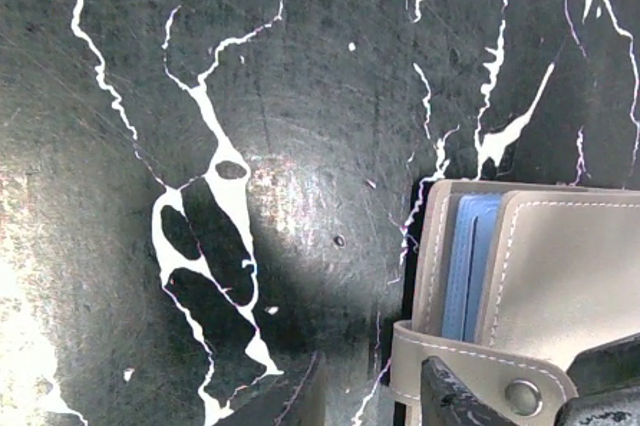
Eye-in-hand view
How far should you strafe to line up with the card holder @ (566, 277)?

0.053 metres right

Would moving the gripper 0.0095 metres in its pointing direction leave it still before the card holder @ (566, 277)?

Yes

